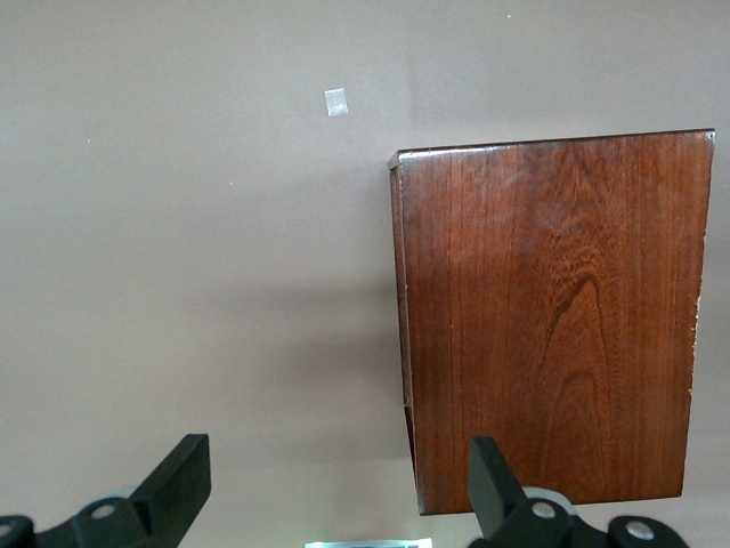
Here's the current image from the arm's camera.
farther from camera: the spot at <657, 55> or the spot at <292, 476>?
Farther: the spot at <292, 476>

which is nearer, the spot at <580, 53> or the spot at <618, 240>
The spot at <618, 240>, by the look of it.

Distance of the spot at <100, 300> from camera < 30 centimeters?
no

I'd like the distance from the camera to the spot at <546, 161>. (Unit: cm) Round it.
Depth: 36 centimeters.

How far from the camera would you say the spot at <373, 299> is (cm)? Round it.
The camera is 59 centimeters from the spot at <373, 299>.

Distance of the spot at <292, 476> relative to the spot at <580, 53> (cm)? Round it.
I'd say 68 centimeters.

What's the distance between the spot at <618, 240> and the spot at <373, 299> (cm)? Round it.
Best guess: 31 centimeters.

